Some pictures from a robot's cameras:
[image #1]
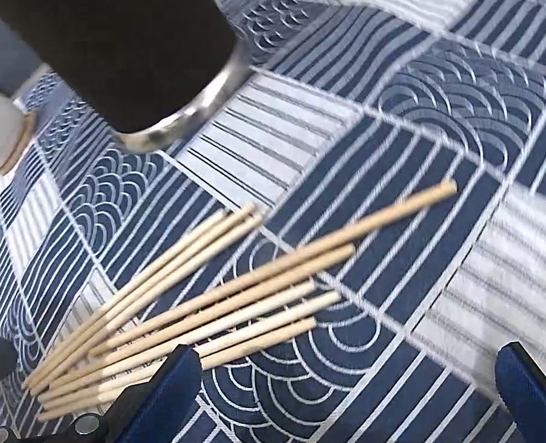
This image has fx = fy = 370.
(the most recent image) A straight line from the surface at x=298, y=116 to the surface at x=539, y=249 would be 5.0 inches long.
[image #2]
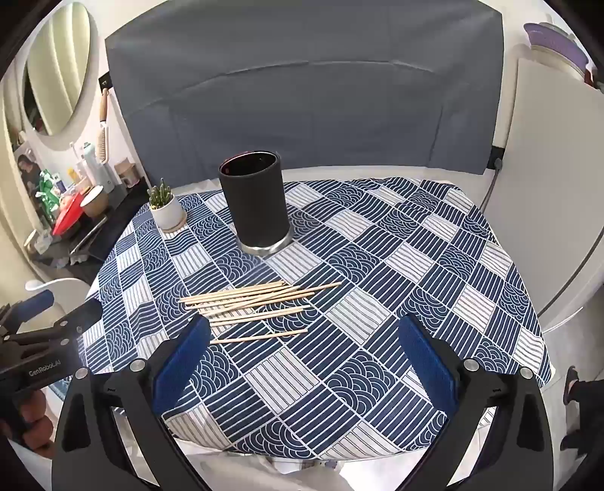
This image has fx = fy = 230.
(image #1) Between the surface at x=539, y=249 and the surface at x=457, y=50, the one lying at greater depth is the surface at x=457, y=50.
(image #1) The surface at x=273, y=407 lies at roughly 4.9 inches from the camera.
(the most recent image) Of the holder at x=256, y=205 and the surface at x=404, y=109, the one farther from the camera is the surface at x=404, y=109.
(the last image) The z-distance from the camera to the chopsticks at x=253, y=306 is 14.0 inches.
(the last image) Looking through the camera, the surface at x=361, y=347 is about 11.6 inches away.
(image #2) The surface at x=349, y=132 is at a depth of 22.1 inches.
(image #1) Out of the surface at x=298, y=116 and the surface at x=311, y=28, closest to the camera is the surface at x=298, y=116.
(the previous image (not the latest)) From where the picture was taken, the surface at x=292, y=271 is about 5.5 inches away.
